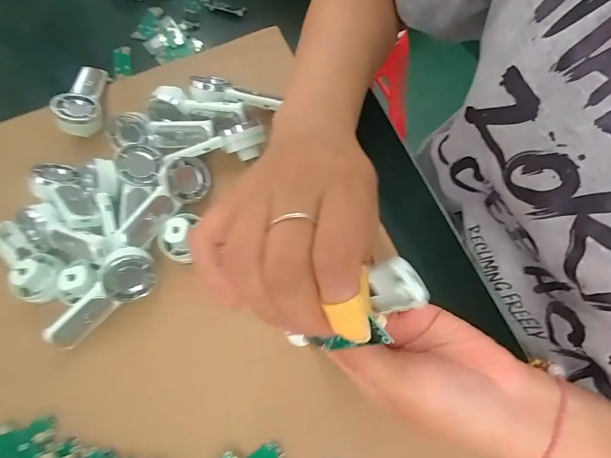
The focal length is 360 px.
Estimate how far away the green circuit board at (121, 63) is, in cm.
41.2
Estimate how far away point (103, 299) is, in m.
0.271
